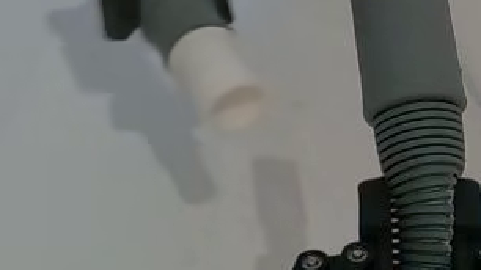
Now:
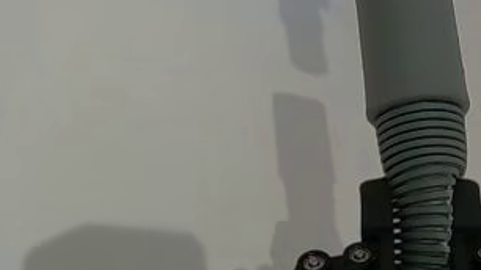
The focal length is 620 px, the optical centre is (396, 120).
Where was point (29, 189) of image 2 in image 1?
out of view
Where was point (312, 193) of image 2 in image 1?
out of view
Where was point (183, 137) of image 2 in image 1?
out of view
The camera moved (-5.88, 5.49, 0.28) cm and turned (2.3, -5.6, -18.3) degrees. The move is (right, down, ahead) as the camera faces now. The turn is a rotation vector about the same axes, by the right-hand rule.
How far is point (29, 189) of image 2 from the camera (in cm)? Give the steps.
Match in image 1: out of view, so can't triangulate
Estimated depth ≈ 18.8 cm
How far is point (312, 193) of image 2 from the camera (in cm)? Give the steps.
Match in image 1: out of view, so can't triangulate
Estimated depth ≈ 28.0 cm
